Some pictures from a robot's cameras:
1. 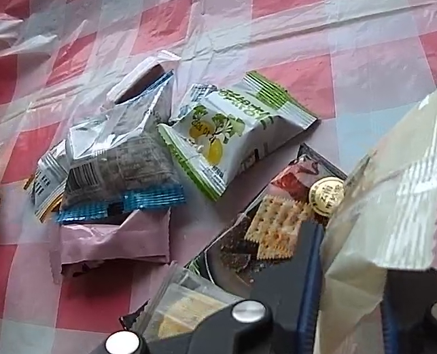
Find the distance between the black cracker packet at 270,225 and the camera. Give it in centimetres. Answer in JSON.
{"answer_cm": 17.9}

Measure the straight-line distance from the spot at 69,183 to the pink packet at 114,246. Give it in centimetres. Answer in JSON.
{"answer_cm": 4.8}

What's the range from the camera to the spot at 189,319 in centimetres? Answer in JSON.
{"answer_cm": 15.4}

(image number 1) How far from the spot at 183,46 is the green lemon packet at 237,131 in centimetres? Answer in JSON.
{"answer_cm": 14.0}

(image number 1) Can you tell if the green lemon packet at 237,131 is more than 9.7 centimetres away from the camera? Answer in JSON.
{"answer": true}

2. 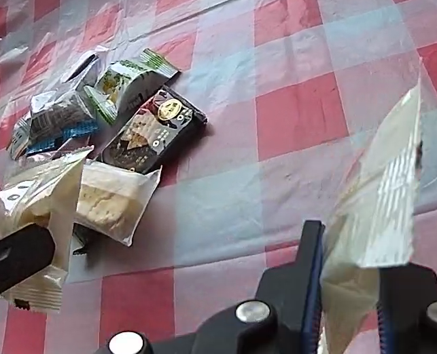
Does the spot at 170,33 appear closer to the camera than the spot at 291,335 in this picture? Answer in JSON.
{"answer": false}

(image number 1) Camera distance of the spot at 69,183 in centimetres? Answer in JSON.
{"answer_cm": 22.9}

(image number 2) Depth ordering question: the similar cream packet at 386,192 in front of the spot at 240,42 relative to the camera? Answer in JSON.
{"answer": true}

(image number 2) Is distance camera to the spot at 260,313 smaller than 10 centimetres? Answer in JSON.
{"answer": true}

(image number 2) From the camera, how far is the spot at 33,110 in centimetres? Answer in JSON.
{"answer_cm": 34.8}

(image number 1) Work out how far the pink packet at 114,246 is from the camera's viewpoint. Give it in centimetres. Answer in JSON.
{"answer_cm": 20.8}

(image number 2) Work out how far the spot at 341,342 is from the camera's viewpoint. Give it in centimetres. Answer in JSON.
{"answer_cm": 10.2}

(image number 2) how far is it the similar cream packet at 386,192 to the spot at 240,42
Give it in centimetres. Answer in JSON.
{"answer_cm": 26.9}

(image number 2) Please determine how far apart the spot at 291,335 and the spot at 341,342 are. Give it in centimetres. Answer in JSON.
{"answer_cm": 3.2}

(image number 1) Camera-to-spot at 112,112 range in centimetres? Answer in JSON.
{"answer_cm": 25.2}

